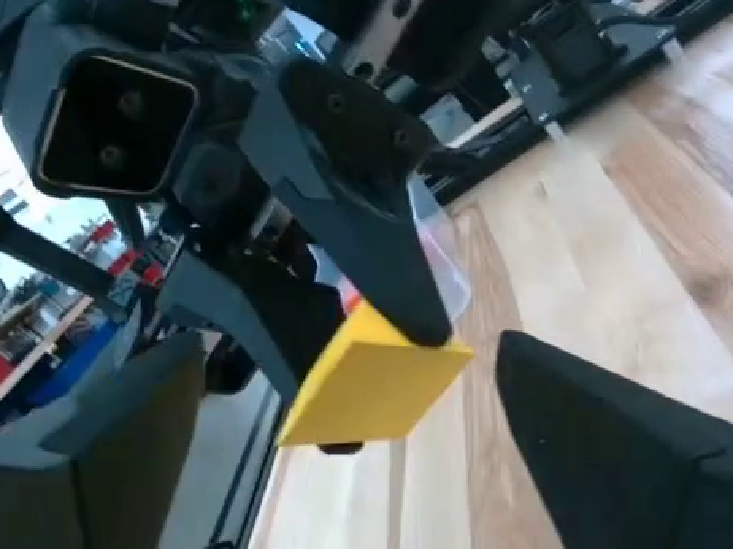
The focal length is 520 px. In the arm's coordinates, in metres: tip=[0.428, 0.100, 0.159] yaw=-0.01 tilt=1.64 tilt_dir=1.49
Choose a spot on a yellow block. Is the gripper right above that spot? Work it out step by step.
Yellow block: at (378, 380)
Where the gripper would land: (360, 360)
Error right in the image: about 0.000 m
Error up in the image: about -0.001 m
Image right, in the arm's axes = (cos(yaw), sin(yaw)) = (cos(-0.01), sin(-0.01)) = (1.000, -0.010)
Image up, in the arm's axes = (-sin(yaw), cos(yaw)) = (0.010, 1.000)
Move = error right * image right + error up * image up = 0.000 * (1.000, -0.010) + (-0.001) * (0.010, 1.000) = (0.000, -0.001) m
New position = tip + move = (0.428, 0.100) + (0.000, -0.001) = (0.428, 0.099) m
Length of the move = sqrt(0.000^2 + (-0.001)^2) = 0.001 m
Lined up (within 0.02 m)? 0.001 < 0.02, so yes
